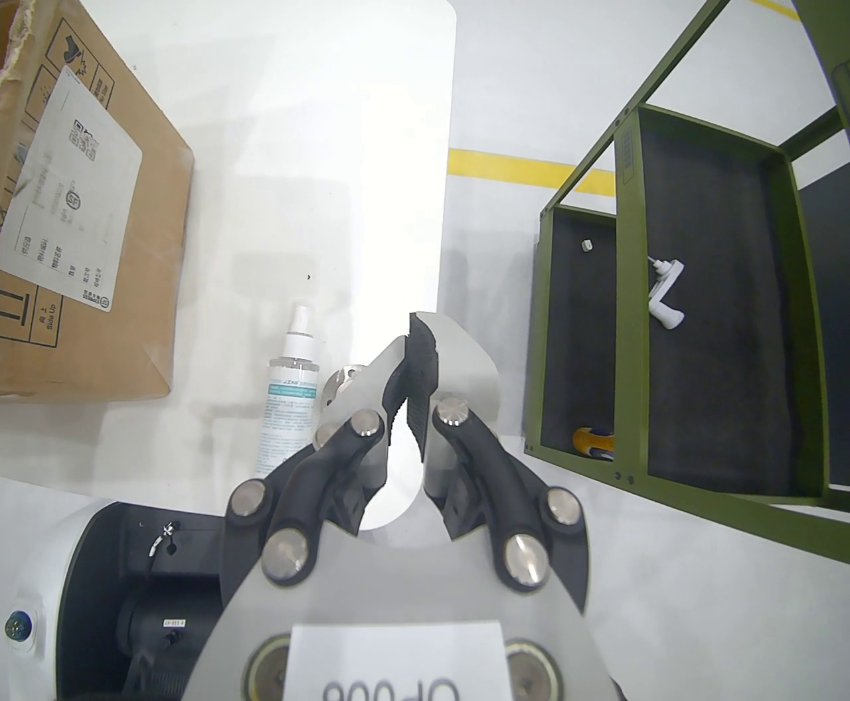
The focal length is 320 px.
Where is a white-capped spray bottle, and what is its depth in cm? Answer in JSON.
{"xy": [293, 373], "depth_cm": 23.6}
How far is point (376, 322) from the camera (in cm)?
28.0
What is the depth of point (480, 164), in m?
1.005
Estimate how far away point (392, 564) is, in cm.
5.8
